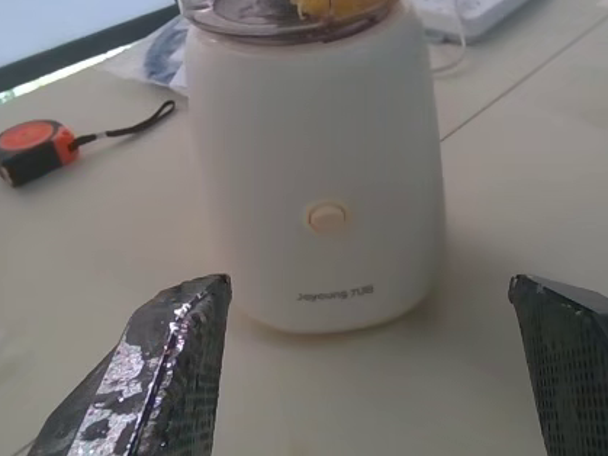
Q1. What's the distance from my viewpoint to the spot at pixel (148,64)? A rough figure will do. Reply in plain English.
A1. The camera sees the spot at pixel (148,64) at a depth of 58 cm.

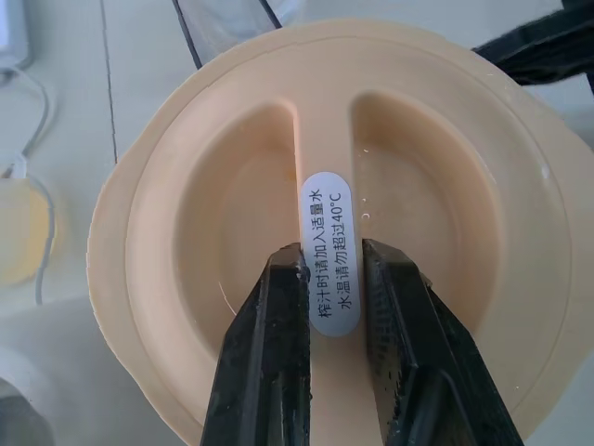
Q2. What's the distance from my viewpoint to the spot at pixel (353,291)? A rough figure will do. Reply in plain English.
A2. The camera sees the spot at pixel (353,291) at a depth of 9 cm.

